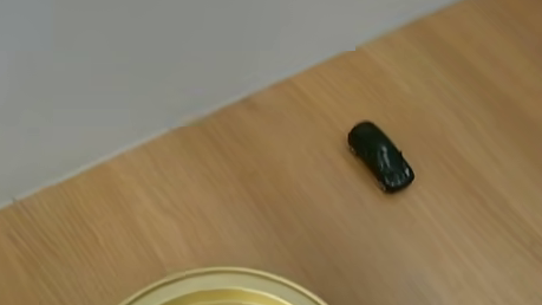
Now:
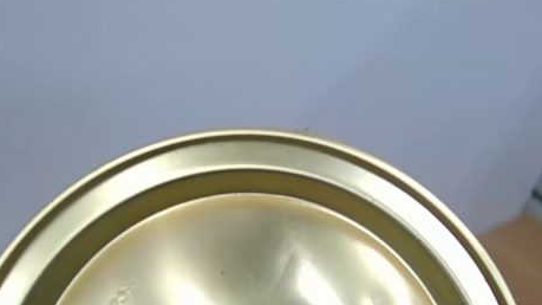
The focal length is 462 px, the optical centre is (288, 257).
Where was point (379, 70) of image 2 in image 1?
out of view
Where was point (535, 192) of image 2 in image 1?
out of view
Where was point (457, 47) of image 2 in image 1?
out of view
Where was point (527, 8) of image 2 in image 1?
out of view
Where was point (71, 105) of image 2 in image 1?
out of view
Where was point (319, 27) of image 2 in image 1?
out of view
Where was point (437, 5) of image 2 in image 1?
out of view
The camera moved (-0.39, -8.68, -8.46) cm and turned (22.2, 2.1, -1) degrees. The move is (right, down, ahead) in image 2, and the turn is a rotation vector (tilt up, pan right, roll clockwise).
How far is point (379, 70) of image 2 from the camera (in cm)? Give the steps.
In image 1: out of view, so can't triangulate
Estimated depth ≈ 36.4 cm
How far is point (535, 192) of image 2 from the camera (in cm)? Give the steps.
In image 1: out of view, so can't triangulate
Estimated depth ≈ 74.3 cm
